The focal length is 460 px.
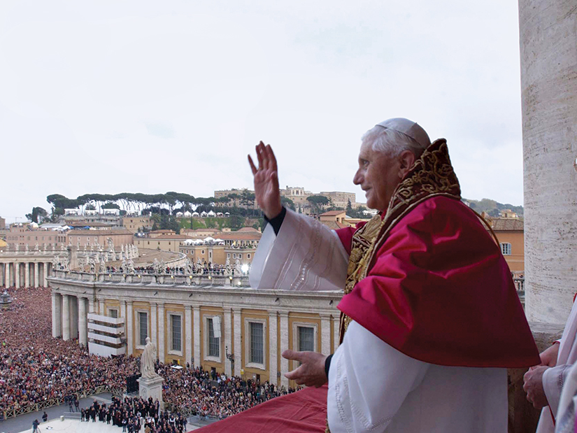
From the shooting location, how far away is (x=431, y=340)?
1373 millimetres

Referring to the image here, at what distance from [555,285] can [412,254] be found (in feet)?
7.12

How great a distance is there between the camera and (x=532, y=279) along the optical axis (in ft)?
10.7

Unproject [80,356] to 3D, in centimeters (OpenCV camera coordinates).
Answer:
(-1009, 678, 2248)

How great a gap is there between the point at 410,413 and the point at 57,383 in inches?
754

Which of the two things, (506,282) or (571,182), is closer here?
(506,282)

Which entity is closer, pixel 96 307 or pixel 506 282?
pixel 506 282

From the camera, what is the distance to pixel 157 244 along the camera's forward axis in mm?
60107

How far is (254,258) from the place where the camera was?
2.36 m

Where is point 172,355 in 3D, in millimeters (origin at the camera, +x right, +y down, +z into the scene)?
(-5640, 6740, 22442)

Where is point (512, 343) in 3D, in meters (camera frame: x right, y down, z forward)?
(0.74, 0.42, 1.50)

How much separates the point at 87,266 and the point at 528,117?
31.3 meters

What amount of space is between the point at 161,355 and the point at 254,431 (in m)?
21.5

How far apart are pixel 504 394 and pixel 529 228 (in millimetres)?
1964

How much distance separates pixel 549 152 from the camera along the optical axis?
305cm

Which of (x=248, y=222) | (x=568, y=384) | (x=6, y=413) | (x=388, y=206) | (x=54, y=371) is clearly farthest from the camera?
(x=248, y=222)

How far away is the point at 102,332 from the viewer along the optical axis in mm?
24383

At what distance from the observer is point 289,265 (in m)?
2.33

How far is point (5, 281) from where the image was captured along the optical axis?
53.7 metres

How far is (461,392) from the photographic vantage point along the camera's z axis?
1.59 m

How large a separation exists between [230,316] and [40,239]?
59.0 m

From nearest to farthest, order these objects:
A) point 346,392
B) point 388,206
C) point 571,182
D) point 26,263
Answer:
point 346,392, point 388,206, point 571,182, point 26,263

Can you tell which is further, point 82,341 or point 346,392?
point 82,341
